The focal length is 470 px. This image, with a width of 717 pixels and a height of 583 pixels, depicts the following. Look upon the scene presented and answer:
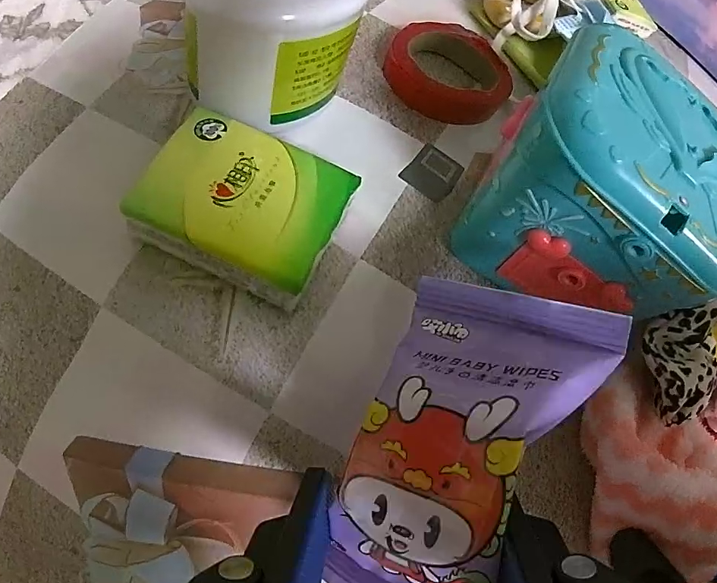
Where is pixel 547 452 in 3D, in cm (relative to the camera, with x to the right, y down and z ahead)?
(7.0, 5.8, 15.4)

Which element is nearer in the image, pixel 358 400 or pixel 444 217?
pixel 358 400

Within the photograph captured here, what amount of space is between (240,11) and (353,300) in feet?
0.33

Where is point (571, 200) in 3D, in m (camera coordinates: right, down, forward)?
(0.053, -0.025, 0.108)

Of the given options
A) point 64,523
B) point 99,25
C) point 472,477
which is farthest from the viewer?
point 99,25

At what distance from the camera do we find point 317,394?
0.14m

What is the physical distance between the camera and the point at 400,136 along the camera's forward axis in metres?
0.18

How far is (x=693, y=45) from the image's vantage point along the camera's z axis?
29.2cm

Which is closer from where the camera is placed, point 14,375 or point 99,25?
point 14,375

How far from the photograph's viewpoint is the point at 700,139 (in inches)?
4.07

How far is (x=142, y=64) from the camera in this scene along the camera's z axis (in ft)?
0.56

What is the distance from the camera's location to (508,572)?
7.6 centimetres

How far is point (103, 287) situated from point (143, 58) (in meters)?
0.11

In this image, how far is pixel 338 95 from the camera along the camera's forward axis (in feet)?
0.61

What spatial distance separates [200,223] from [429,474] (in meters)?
0.09

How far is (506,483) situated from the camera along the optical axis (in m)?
0.08

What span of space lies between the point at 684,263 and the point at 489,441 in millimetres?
70

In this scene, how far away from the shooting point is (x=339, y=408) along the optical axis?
144 millimetres

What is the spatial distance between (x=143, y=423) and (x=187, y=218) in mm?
63

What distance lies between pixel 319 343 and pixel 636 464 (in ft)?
0.36

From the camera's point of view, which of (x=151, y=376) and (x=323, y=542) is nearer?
(x=323, y=542)

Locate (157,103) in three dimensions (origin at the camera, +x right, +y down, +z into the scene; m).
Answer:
(-0.082, -0.078, 0.167)

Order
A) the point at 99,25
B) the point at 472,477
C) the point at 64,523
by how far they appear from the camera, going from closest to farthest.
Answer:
the point at 472,477, the point at 64,523, the point at 99,25
